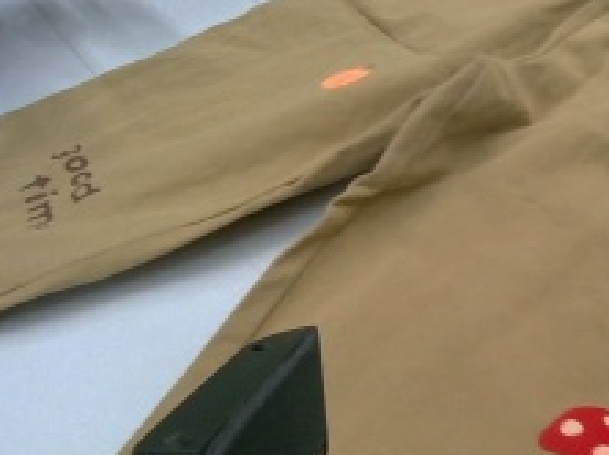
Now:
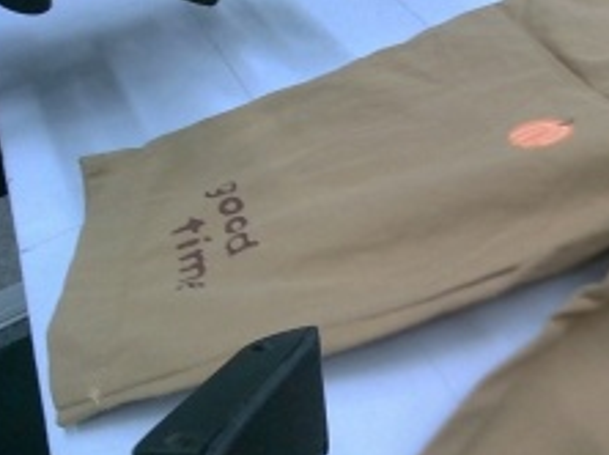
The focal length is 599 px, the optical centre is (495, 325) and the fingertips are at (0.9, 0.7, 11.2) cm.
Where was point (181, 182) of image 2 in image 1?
[27, 149]
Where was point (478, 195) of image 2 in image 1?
[288, 128]
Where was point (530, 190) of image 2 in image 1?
[333, 120]
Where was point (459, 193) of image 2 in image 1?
[273, 128]
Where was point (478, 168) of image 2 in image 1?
[291, 108]
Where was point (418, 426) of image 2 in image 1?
[232, 303]
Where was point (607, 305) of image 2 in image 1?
[383, 193]
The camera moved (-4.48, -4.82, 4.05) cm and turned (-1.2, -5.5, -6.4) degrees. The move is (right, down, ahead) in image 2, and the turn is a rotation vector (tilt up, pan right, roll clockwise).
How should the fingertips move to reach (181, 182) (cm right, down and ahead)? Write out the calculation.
In image 1: (27, 149)
Lens distortion: small
With the camera's turn undone = (27, 149) rotated by (1.2, 5.5, 6.4) degrees = (132, 102)
Shift in y = 102 − 182 = -80 px
Pixels from centre = 102 − 325 = -223 px
Depth = (focal length × move down − pixels from centre × move ahead) / shift = (599 × (-4.82) − (-223) × 4.05) / (-80) = (-2887.18 − (-903.15)) / (-80) = -1984.03 / (-80) = 24.8 cm
Right of the camera ≈ -13.1 cm
Down from the camera ≈ -6.0 cm
Offset = (right, down, depth) − fingertips = (-13.1, -6.0, 24.8) − (0.9, 0.7, 11.2) = (-14.0, -6.7, 13.6) cm
Between the fingers? no
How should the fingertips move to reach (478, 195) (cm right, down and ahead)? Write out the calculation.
In image 1: (288, 128)
Lens distortion: small
With the camera's turn undone = (288, 128) rotated by (1.2, 5.5, 6.4) degrees = (372, 101)
Shift in x = 372 − 478 = -106 px
Pixels from centre = 372 − 495 = -123 px
Depth = (focal length × move right − pixels from centre × move ahead) / shift = (599 × (-4.48) − (-123) × 4.05) / (-106) = (-2683.52 − (-498.15)) / (-106) = -2185.37 / (-106) = 20.6 cm
Right of the camera = (x − centre x) × depth / focal length = (478 − 495) × 20.6 / 599 = -0.6 cm
Down from the camera = (y − centre y) × depth / focal length = (195 − 325) × 20.6 / 599 = -4.5 cm
Offset = (right, down, depth) − fingertips = (-0.6, -4.5, 20.6) − (0.9, 0.7, 11.2) = (-1.5, -5.2, 9.4) cm
Between the fingers? no
